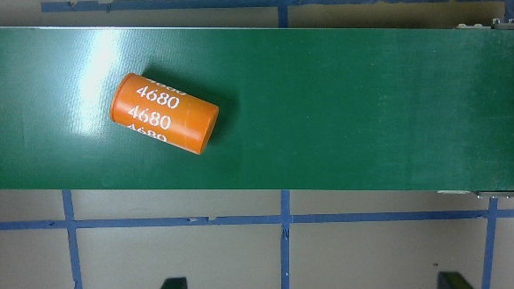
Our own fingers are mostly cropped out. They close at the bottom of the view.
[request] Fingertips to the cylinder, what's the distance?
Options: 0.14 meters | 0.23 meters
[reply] 0.23 meters
